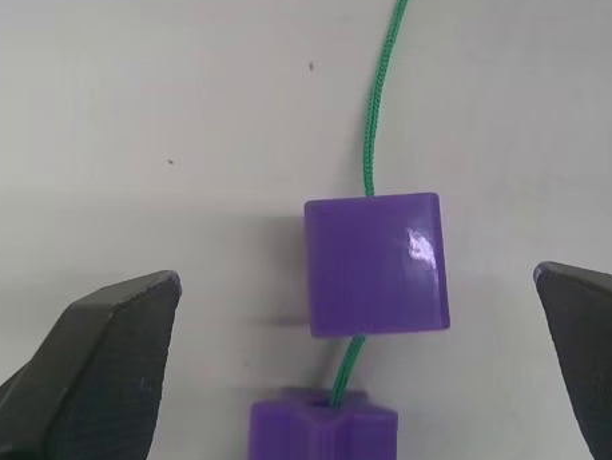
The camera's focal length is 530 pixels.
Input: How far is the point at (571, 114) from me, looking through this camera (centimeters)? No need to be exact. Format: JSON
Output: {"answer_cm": 13}
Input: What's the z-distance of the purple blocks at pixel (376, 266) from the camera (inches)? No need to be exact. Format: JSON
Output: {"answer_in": 4}
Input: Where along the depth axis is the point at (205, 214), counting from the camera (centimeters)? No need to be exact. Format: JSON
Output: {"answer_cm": 13}
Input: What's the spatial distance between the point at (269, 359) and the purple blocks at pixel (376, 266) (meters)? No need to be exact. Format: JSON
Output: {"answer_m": 0.04}
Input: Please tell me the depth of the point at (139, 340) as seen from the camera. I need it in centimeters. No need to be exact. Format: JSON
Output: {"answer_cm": 8}
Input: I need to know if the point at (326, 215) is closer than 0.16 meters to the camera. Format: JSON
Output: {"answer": true}
